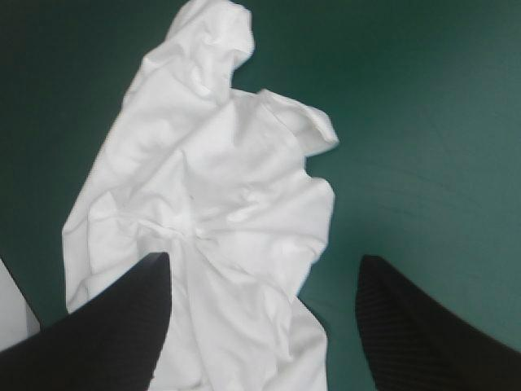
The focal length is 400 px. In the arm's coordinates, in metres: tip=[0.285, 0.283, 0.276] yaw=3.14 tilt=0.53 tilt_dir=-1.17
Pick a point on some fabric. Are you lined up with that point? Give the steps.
Fabric: at (198, 178)
Where the gripper would land: (315, 250)
Offset right in the picture: about -0.093 m
Offset up in the picture: about 0.055 m
Picture right, in the arm's axes = (cos(yaw), sin(yaw)) = (cos(3.14), sin(3.14)) = (-1.000, 0.002)
Picture up, in the arm's axes = (-sin(yaw), cos(yaw)) = (-0.002, -1.000)
Move = offset right * picture right + offset up * picture up = -0.093 * (-1.000, 0.002) + 0.055 * (-0.002, -1.000) = (0.093, -0.055) m
Goal = tip + move = (0.285, 0.283) + (0.093, -0.055) = (0.378, 0.228) m
Length of the move = sqrt(0.093^2 + (-0.055)^2) = 0.108 m
Lined up (within 0.02 m)? 0.108 >= 0.02, so no
